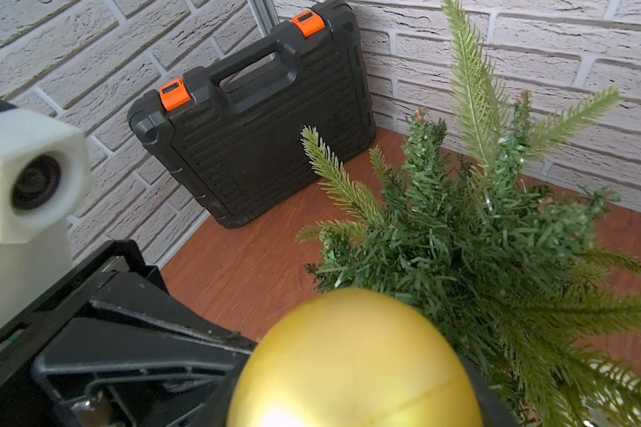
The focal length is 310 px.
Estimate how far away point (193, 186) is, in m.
0.528
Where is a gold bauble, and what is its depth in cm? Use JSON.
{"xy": [355, 402], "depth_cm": 6.5}
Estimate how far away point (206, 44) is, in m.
0.636
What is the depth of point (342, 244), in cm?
15.2
